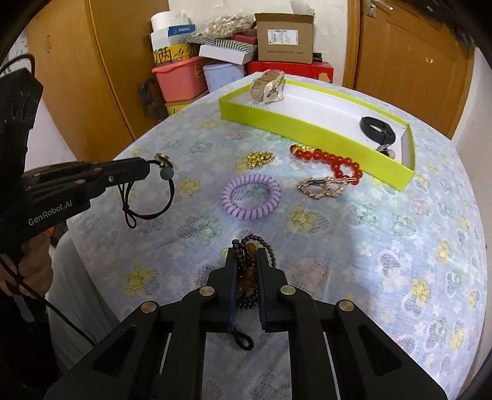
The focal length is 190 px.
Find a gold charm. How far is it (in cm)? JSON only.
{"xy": [257, 158], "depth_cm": 20.5}
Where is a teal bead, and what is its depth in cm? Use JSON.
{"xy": [166, 171], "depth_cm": 15.6}
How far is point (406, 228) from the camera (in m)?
0.136
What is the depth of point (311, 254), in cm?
13.7
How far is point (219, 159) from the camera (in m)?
0.213
